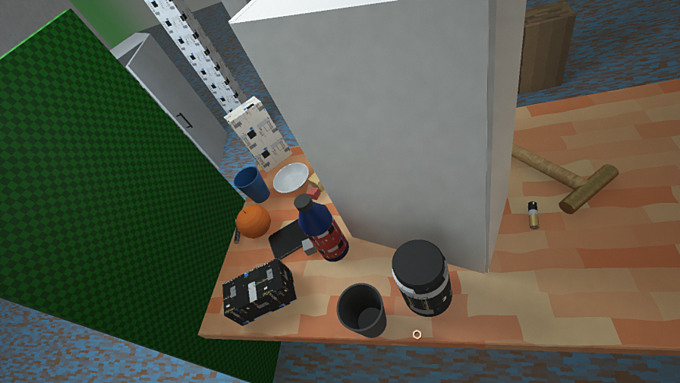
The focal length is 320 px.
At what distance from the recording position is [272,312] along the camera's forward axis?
0.626 m

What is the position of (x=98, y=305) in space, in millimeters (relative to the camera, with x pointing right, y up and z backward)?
(-501, -235, -672)

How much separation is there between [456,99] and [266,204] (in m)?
0.610

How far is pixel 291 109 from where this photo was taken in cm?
41.6

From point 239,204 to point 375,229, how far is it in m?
0.708

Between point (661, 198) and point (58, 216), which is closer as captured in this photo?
point (661, 198)

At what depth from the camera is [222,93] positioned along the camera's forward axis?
1908mm

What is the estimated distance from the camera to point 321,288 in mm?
624

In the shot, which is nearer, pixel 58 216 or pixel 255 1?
pixel 255 1

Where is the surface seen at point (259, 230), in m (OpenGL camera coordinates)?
(-0.178, -0.086, -0.715)

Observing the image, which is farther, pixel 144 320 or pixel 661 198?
pixel 144 320

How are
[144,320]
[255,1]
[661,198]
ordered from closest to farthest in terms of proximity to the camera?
[255,1] → [661,198] → [144,320]

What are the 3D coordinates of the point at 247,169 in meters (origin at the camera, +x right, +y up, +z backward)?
(-0.232, 0.056, -0.808)

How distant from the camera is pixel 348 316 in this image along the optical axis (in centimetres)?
53.1

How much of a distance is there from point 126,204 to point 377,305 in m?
0.619

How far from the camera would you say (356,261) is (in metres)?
0.635

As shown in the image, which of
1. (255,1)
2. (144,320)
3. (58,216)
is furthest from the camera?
(144,320)

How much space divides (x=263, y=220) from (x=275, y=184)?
133 mm

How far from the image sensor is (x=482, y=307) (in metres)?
0.513

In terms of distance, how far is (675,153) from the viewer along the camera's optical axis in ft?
1.846

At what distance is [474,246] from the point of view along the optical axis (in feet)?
1.594

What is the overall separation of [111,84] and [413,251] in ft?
2.539

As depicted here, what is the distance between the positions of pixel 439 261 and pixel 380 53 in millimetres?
292
